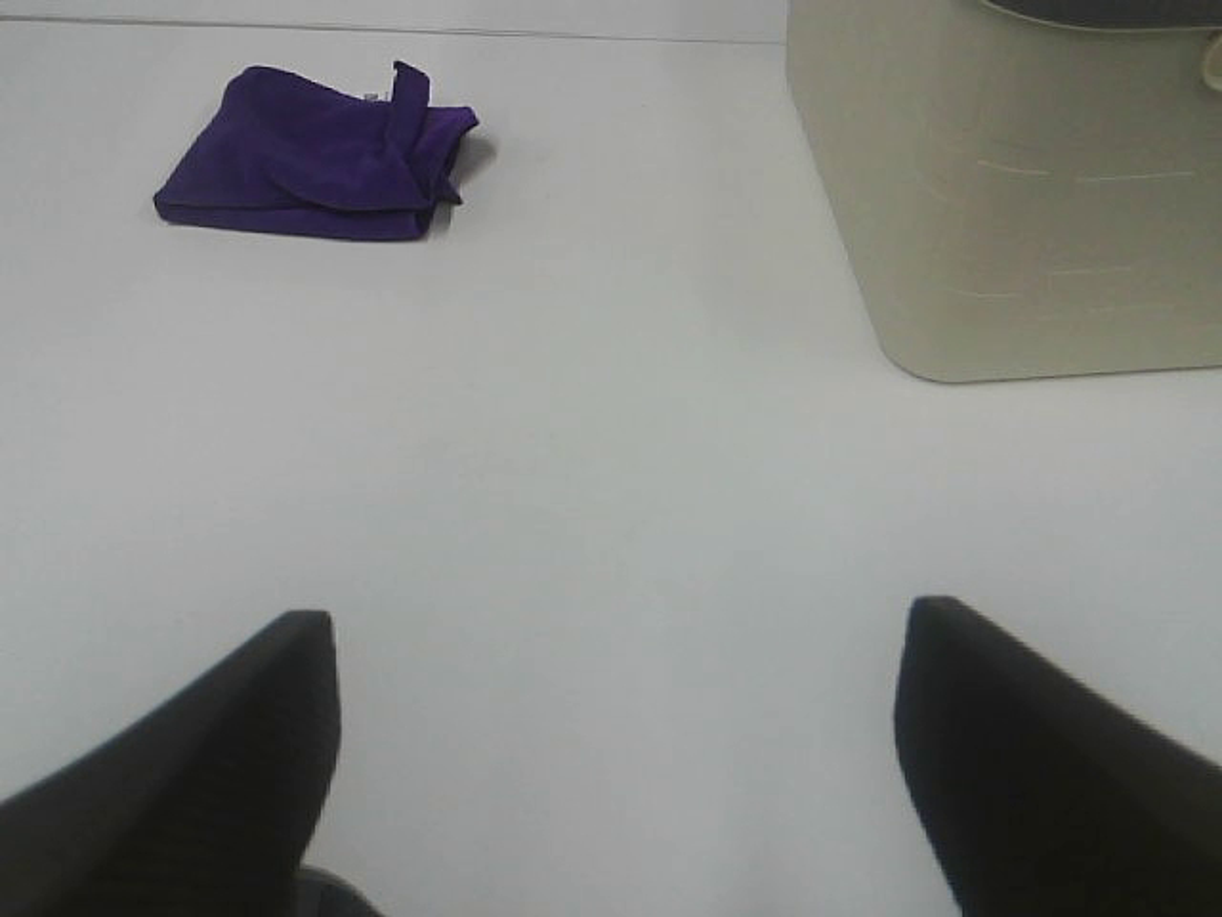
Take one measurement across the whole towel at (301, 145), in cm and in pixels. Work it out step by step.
Physical size ≈ 15.4 cm
Endpoints: (198, 138), (455, 156)
Apparent size = sqrt((455 - 198)^2 + (156 - 138)^2) = 258 px
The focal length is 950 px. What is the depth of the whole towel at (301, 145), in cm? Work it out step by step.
Depth = focal length * physical size / apparent size = 950 * 15.4 / 258 = 56.7 cm
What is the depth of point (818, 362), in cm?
47.7
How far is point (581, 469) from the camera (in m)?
0.43
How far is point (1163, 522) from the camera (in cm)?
41.7
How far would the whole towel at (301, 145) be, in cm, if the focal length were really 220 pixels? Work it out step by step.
Depth = focal length * physical size / apparent size = 220 * 15.4 / 258 = 13.1 cm
